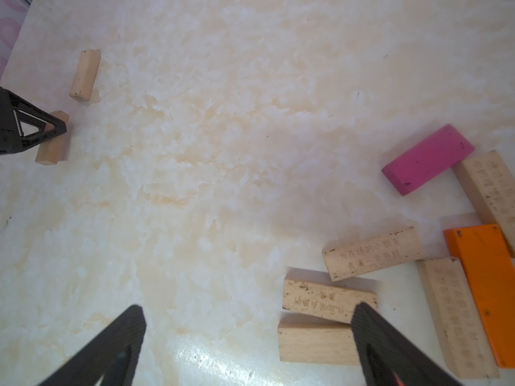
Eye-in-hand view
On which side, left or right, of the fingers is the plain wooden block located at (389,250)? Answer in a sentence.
To center on the plain wooden block located at (389,250), the arm must translate right.
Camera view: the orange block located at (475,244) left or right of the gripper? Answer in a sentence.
Compared with the jaws, the orange block located at (475,244) is off to the right.
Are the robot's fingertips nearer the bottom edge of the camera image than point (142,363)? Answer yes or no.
No.
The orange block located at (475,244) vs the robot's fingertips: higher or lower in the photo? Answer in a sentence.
The orange block located at (475,244) is higher in the photo.
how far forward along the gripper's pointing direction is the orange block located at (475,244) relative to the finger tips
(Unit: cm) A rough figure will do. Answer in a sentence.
To be level with the orange block located at (475,244), the gripper must still advance 7 centimetres.
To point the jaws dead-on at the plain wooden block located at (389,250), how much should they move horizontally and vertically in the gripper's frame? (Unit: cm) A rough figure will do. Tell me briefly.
The gripper should go 12 centimetres right and 3 centimetres down.
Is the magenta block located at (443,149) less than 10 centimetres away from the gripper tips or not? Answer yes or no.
no
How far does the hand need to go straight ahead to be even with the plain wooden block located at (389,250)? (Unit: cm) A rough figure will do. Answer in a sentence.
Ignoring sideways offset, the plain wooden block located at (389,250) is ahead of the fingertips along the gripper's axis by 8 centimetres.
